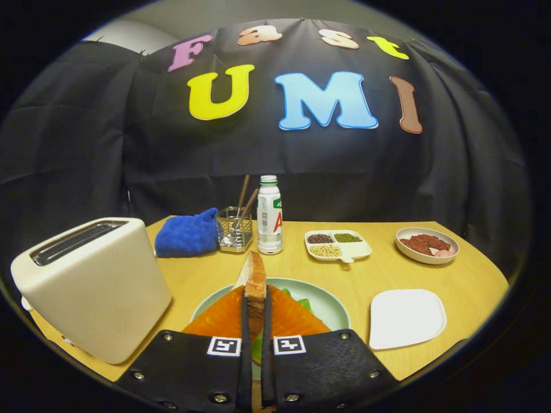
[INFO] farther item, the spot at 185,341 vs the spot at 191,103: The spot at 191,103.
[INFO] farther item, the spot at 401,221 vs the spot at 403,132: The spot at 401,221.
[INFO] farther item, the spot at 312,302 vs the spot at 238,166: The spot at 238,166.
[INFO] Euclidean distance the spot at 401,221 to the spot at 403,132: 415 mm.
[INFO] the spot at 222,260 z-depth: 414 mm.
